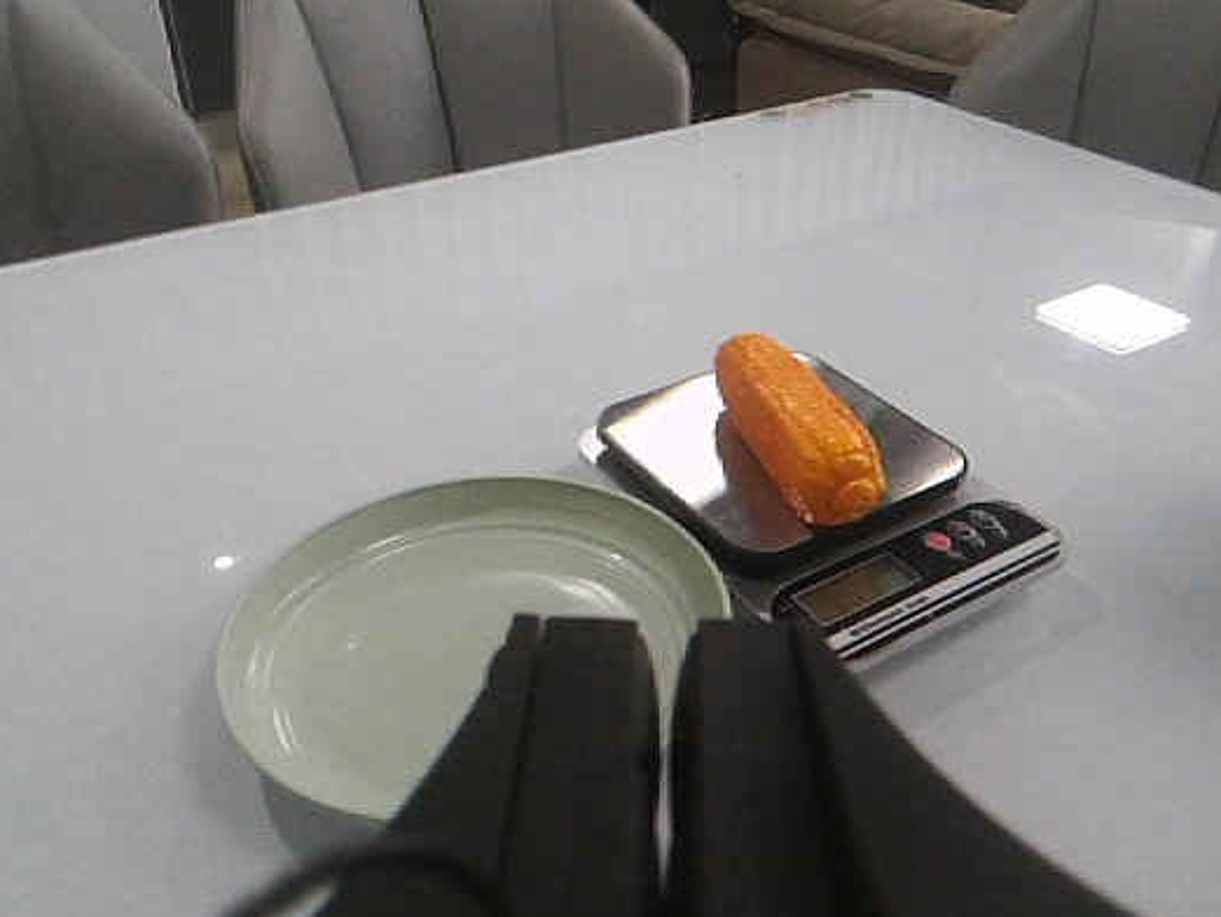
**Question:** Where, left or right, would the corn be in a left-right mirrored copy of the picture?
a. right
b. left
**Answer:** b

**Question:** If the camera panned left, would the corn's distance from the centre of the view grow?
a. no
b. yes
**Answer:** b

